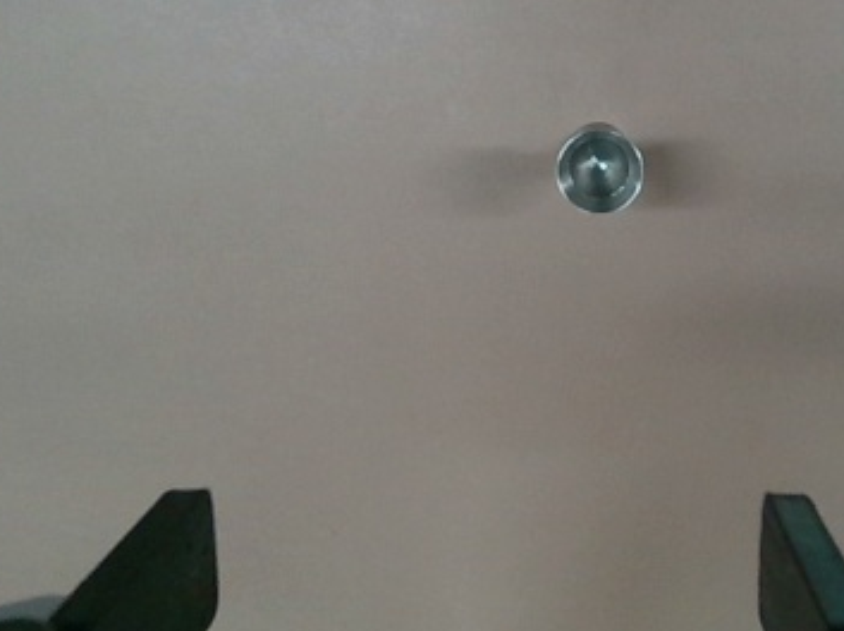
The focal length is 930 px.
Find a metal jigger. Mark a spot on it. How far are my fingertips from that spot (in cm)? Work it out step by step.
Where the fingertips would meet: pixel (487, 549), depth ≈ 16.4 cm
Metal jigger: pixel (598, 173), depth ≈ 51.6 cm
Ahead = object depth - fingertip depth = 51.6 - 16.4 = 35.2 cm
Right of the fingertips ≈ 4.0 cm
Down from the fingertips ≈ -7.6 cm
Total distance = sqrt(ahead^2 + right^2 + down^2) = sqrt(35.2^2 + 4.0^2 + (-7.6)^2) = 36.2 cm
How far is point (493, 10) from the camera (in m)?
0.617
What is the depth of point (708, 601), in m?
0.666
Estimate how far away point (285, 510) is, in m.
0.671
